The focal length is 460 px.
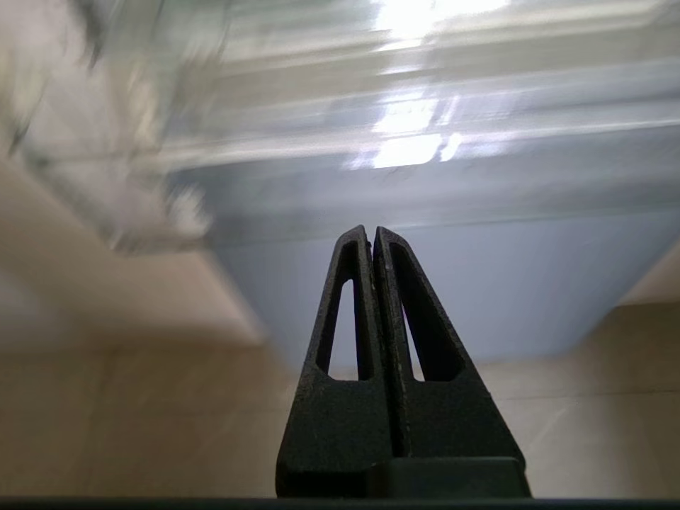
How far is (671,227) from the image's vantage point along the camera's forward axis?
1.978 feet

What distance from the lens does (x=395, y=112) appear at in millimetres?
412

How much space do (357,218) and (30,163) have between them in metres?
0.411

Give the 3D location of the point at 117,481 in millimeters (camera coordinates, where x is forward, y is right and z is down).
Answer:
(959, -480, 488)

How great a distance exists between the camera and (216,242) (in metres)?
0.583

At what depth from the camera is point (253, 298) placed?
714mm

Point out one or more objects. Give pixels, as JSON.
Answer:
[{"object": "blurred drawer", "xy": [445, 107]}]

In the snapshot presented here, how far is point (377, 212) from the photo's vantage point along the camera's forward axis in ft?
1.760

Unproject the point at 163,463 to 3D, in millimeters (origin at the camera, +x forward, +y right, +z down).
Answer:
(962, -382, 449)

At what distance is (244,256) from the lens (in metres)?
0.615

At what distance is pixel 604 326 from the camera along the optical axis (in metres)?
0.991

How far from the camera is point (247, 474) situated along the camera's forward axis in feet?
3.044
